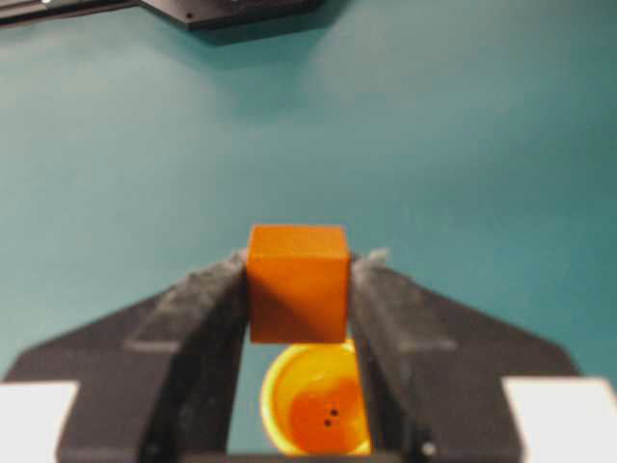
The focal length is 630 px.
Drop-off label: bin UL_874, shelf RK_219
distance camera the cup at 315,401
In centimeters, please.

30.5 cm or so.

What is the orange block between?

The orange block is between the gripper's fingers.

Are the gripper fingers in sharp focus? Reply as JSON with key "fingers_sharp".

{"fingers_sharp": false}

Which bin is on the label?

UL_874

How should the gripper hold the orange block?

Gently but firmly, by opposite sides

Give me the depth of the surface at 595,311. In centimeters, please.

Around 33.9 cm.

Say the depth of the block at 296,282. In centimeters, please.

Depth: 14.9 cm.

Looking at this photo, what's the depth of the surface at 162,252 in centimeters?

About 36.7 cm.

